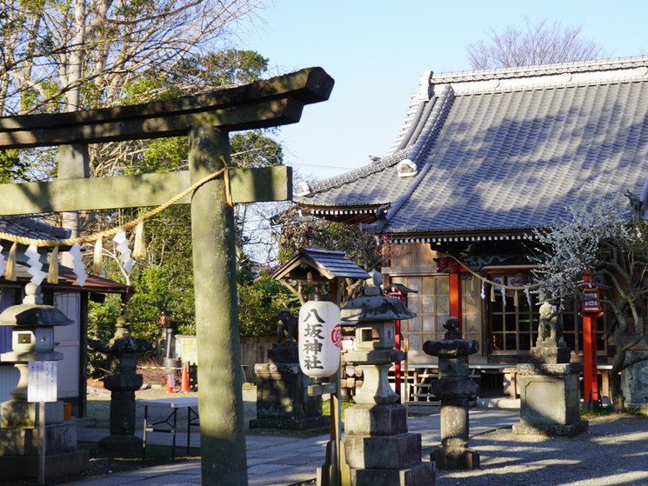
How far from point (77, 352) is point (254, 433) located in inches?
152

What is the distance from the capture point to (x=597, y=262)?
15039 millimetres

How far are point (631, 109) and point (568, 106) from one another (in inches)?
61.8

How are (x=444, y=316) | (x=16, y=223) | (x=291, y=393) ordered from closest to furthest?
(x=16, y=223) < (x=291, y=393) < (x=444, y=316)

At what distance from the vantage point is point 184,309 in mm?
25054

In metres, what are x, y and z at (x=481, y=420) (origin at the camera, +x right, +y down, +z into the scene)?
(2.73, 3.07, 14.76)

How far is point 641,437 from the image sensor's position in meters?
12.2

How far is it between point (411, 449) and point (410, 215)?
973cm

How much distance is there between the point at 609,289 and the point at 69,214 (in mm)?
12126

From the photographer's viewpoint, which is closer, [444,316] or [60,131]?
[60,131]

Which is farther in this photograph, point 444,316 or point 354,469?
point 444,316

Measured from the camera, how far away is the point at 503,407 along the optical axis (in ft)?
54.8

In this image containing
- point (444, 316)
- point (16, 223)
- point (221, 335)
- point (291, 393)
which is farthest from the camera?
point (444, 316)

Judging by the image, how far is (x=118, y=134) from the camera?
7.63 meters

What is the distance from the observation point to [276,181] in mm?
6846

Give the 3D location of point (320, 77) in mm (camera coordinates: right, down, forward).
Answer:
(-26, -1298, 6768)

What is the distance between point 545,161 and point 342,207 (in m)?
4.70

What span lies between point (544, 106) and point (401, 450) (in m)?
15.0

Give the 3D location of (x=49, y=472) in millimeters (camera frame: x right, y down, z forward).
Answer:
(-2966, 2483, 9427)

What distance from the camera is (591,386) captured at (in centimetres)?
1605

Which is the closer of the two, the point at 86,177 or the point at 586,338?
the point at 86,177

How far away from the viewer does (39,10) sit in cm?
1517

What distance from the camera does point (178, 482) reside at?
9099 mm
